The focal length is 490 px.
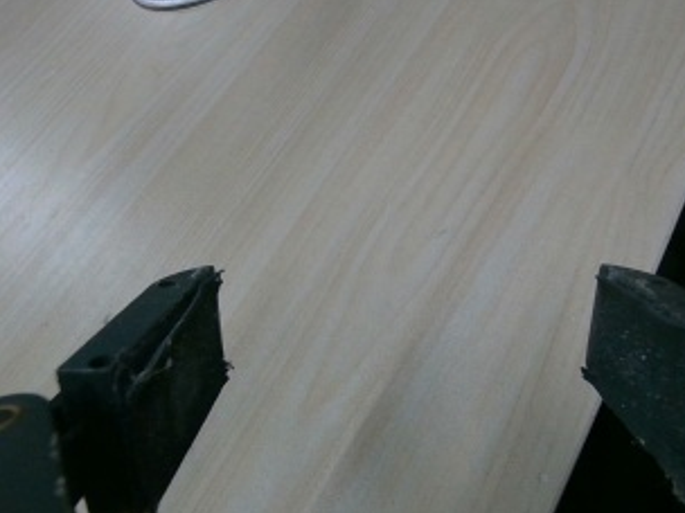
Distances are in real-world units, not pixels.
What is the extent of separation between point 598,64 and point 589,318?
94mm

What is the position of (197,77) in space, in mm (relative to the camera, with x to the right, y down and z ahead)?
(-71, -88, 243)

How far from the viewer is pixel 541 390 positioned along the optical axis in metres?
0.122

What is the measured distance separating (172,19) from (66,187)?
0.116m

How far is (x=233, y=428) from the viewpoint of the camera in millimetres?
147

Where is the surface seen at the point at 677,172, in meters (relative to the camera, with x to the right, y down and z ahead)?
(0.097, -0.025, 0.136)

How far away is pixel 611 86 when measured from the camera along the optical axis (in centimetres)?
15.8

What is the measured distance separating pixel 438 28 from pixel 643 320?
0.530 feet

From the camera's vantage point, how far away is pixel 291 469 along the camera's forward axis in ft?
0.443

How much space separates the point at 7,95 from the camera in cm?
30.3

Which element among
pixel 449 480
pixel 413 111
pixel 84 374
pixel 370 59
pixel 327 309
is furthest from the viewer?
pixel 370 59

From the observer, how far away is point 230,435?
146mm

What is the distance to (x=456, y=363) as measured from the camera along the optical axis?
5.24 inches

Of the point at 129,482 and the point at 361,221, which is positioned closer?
the point at 129,482

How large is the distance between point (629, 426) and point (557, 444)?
0.037 m

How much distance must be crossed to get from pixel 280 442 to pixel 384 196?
0.085 metres

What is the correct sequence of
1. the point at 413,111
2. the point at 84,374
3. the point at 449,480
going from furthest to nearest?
the point at 413,111 > the point at 449,480 > the point at 84,374

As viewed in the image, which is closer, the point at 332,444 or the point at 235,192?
the point at 332,444

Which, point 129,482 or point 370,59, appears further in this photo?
point 370,59

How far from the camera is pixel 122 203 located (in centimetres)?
21.5

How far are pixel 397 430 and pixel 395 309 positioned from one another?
35mm

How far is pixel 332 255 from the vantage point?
0.538ft

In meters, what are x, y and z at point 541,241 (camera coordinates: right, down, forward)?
(0.059, -0.004, 0.141)
